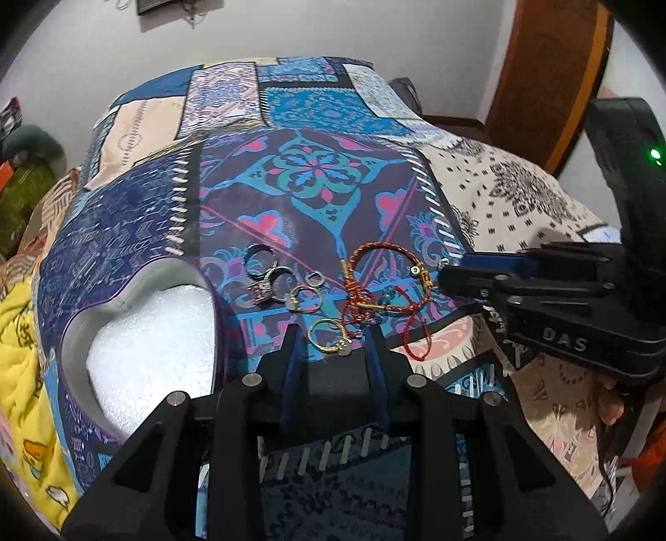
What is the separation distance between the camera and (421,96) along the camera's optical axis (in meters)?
1.396

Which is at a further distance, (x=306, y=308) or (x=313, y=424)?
(x=306, y=308)

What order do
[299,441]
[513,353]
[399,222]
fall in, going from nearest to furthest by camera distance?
[299,441] < [513,353] < [399,222]

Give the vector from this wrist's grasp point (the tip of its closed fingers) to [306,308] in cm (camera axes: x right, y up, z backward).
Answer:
(-1.5, 1.2, -1.3)

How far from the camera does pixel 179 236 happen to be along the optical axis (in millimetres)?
154

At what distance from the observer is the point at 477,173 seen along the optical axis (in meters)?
0.222

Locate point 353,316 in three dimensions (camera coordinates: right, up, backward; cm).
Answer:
(1.1, -2.7, -14.3)

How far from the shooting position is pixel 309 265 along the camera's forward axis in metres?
0.158

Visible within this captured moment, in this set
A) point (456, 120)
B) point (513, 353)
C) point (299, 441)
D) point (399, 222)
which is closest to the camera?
point (299, 441)

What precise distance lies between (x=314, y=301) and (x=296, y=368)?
56mm

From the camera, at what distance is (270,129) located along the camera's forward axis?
0.228 m

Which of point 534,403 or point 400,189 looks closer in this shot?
point 534,403

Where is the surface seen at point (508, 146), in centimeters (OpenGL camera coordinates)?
(130.9, 91.1, -142.9)

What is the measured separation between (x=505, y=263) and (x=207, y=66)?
30.23 inches

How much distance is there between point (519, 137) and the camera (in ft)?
4.239

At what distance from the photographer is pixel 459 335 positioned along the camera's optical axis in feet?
0.447

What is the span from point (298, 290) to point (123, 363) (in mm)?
108

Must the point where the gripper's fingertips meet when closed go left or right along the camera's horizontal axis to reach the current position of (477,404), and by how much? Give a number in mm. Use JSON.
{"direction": "right", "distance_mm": 46}

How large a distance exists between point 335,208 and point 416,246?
0.210ft

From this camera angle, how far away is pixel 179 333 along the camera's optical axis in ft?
0.325

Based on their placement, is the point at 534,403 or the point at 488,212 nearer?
the point at 534,403

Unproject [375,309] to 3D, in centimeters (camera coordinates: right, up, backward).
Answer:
(2.4, -2.4, -14.4)

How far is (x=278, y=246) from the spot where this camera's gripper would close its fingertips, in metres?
0.067

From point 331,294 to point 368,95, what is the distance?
1.845ft

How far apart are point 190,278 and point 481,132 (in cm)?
230.7

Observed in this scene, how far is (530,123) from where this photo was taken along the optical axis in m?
1.147

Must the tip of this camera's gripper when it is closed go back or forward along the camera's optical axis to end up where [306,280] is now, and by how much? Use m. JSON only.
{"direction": "forward", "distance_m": 0.022}
